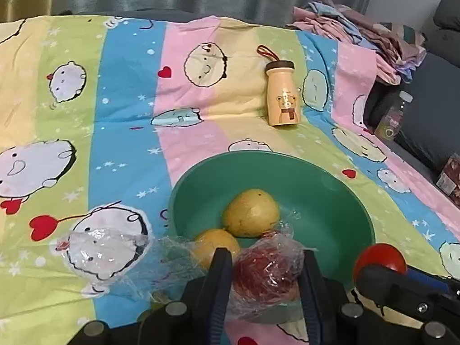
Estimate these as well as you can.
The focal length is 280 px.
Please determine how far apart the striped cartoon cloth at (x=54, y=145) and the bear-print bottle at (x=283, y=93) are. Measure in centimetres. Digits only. 44.9
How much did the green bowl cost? Can't tell from the photo.
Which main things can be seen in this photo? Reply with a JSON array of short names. ["patterned cloth", "bowl", "round yellowish fruits", "plastic-wrapped red item", "bottles", "round red item", "pile of fabric", "black gripper"]
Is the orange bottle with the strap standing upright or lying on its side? It is standing upright.
